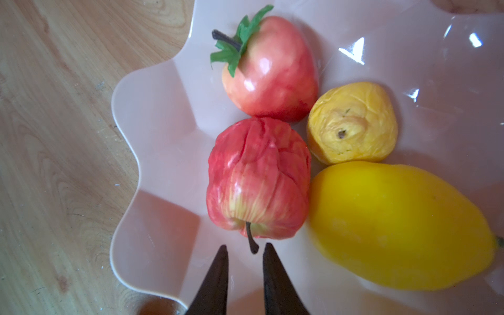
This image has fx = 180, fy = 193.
Suppose the image is cut in two down the middle and only the right piece is saved. Is the lemon at pixel (395, 226) in the saved piece? yes
A speaker who always confuses left and right asks for 'the left one' of the red strawberry at pixel (269, 71) and the small wrinkled yellow fruit at pixel (352, 122) in this picture. Which do they actually want, the small wrinkled yellow fruit at pixel (352, 122) or the red strawberry at pixel (269, 71)? the small wrinkled yellow fruit
From the middle of the image, which direction, left or right, should a sideways sweep go so that it meets the pale pink fruit bowl at pixel (152, 152) on its way to the border? left
In a top-to-bottom list of what's in the photo, would the wrinkled red apple at pixel (258, 177) be placed ahead of the small wrinkled yellow fruit at pixel (352, 122)? no
The lemon at pixel (395, 226) is not as close as the red strawberry at pixel (269, 71) to which side edge of the photo, left or right? left
If the wrinkled red apple at pixel (258, 177) is tapped gently on its left side as the camera sees it, so it shifts a bit, are the small wrinkled yellow fruit at pixel (352, 122) and the wrinkled red apple at pixel (258, 177) further apart or closer together afterwards? closer together
